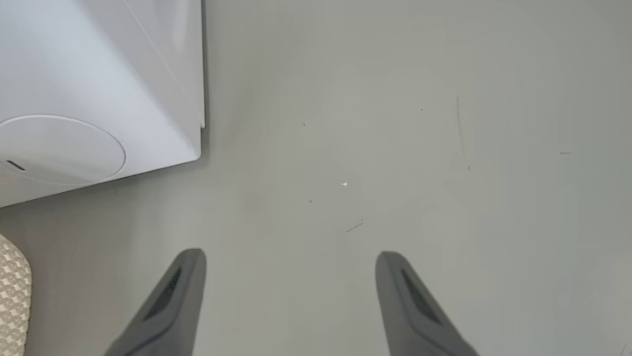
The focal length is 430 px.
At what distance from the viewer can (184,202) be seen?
0.39 metres

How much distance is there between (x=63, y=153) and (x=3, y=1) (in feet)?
0.50

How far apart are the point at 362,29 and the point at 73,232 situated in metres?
0.35

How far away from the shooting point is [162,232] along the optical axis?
37.7 centimetres

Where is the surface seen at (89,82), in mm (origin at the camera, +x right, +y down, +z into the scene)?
(-154, -65, 281)

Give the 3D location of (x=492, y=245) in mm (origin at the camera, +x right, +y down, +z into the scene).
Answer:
(128, 50, 324)

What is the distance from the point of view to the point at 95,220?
0.40 metres

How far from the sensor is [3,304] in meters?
0.33

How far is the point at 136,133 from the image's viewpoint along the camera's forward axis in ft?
1.11

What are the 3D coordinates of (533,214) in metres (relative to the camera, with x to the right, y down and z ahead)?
(0.159, 0.027, 0.329)

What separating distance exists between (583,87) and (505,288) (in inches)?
7.36

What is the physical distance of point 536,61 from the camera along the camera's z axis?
39.2 centimetres

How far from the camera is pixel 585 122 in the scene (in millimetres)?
357

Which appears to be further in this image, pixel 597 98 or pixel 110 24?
pixel 597 98

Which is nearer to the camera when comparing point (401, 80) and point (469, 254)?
point (469, 254)

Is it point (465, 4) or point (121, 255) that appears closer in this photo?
point (121, 255)

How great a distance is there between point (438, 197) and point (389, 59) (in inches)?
5.98

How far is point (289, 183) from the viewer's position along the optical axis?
0.38 metres

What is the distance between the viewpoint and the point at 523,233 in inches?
12.76

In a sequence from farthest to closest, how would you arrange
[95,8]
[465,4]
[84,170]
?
[465,4]
[84,170]
[95,8]

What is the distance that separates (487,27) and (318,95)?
16.9cm

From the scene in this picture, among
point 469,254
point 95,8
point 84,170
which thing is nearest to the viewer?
point 95,8

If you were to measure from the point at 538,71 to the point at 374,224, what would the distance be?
0.645 ft
